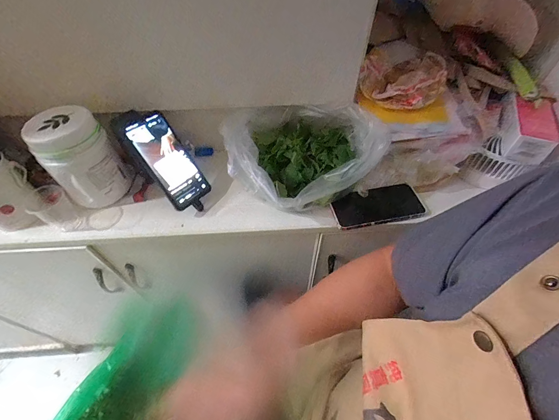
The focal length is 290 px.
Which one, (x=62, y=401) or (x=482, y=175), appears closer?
(x=482, y=175)

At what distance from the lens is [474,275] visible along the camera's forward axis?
261 millimetres

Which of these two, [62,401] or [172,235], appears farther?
[62,401]

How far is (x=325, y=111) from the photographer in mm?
508

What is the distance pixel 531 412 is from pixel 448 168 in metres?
0.407

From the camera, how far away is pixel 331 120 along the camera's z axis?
515 mm

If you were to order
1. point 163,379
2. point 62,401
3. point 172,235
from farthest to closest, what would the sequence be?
point 62,401 > point 163,379 > point 172,235

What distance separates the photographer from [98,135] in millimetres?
478

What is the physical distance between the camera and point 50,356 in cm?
107.9

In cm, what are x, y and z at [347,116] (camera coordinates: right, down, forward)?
(11.4, -15.7, 49.3)

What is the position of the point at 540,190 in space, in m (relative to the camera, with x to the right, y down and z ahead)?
(0.208, -0.016, 0.233)

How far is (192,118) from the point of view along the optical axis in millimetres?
585

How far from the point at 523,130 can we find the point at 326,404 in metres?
0.523

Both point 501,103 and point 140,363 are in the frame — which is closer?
point 501,103

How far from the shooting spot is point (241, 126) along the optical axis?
19.78 inches

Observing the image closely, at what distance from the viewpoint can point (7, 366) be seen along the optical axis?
1.078 metres

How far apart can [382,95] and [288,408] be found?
23.79 inches

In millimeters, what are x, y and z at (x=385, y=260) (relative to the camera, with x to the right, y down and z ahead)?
(159, 76, 439)

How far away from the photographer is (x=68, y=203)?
1.709 ft

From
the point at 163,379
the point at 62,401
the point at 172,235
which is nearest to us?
the point at 172,235

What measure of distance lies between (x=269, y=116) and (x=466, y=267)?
391 mm

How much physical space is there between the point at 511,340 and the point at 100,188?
22.65 inches

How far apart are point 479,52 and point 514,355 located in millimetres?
511
